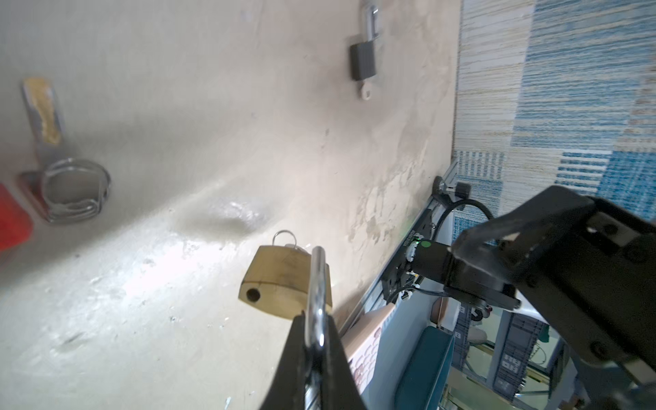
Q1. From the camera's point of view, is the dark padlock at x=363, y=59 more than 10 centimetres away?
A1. yes

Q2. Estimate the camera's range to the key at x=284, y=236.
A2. about 19.3 centimetres

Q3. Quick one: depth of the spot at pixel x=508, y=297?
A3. about 31.0 centimetres

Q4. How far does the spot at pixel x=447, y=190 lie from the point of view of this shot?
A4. about 49.9 centimetres

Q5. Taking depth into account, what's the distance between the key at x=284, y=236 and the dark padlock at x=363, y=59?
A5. about 16.8 centimetres

